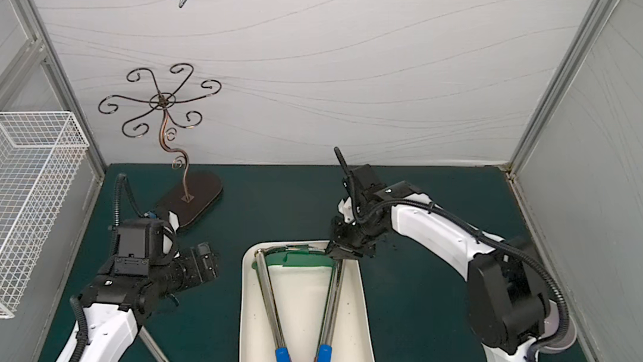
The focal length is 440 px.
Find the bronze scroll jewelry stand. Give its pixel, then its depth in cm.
(176, 91), 94.8 cm
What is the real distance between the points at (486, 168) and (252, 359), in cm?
86.2
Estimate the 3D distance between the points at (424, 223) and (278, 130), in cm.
60.6
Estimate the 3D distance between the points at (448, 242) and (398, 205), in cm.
10.9
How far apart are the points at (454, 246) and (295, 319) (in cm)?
44.4
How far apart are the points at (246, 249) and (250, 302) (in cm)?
11.7
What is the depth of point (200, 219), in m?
1.117
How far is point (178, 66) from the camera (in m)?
0.996
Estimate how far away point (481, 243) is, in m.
0.587
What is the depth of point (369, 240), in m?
0.830
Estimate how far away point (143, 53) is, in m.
0.999
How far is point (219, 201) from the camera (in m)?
1.166
